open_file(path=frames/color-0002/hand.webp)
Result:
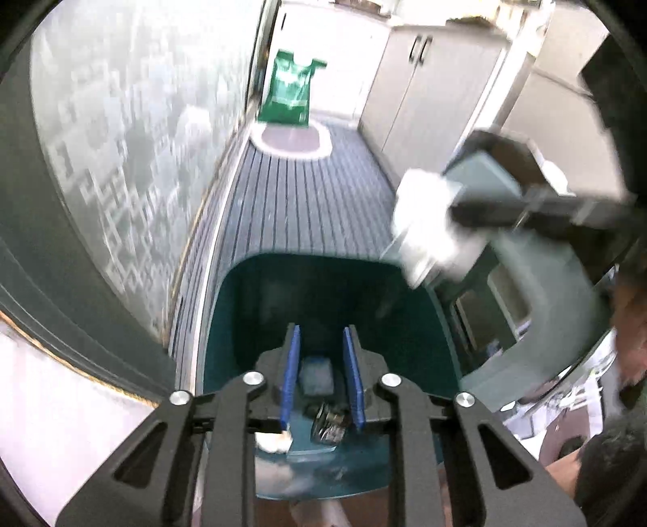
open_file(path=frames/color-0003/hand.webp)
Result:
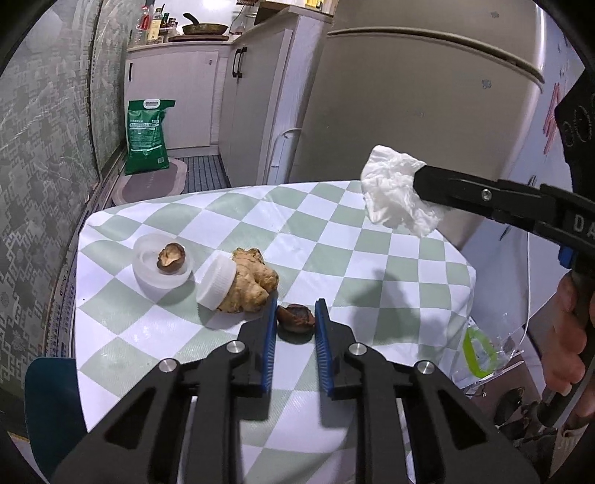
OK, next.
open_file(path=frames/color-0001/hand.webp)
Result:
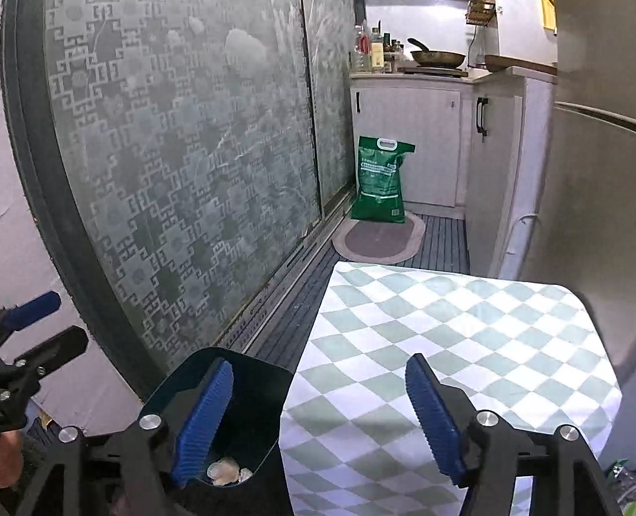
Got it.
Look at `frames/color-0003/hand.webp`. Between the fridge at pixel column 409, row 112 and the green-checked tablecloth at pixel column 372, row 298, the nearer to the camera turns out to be the green-checked tablecloth.
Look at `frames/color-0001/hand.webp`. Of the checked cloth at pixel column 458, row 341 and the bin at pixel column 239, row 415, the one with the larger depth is the bin.
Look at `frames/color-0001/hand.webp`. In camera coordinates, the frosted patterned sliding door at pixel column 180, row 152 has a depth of 52.0 centimeters.
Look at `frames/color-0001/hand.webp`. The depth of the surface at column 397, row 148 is 138.8 centimeters.
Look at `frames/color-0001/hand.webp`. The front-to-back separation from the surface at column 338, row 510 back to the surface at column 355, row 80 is 109.5 centimeters.
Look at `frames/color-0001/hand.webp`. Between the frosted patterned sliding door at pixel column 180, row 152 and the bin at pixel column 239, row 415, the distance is 54.9 centimeters.
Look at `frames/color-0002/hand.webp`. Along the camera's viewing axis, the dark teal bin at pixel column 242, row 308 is 26.9 centimeters out.
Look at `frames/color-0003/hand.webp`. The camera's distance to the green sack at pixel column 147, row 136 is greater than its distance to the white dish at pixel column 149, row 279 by 80.6 centimeters.
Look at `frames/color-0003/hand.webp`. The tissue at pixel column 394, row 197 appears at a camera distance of 9.5 centimeters.
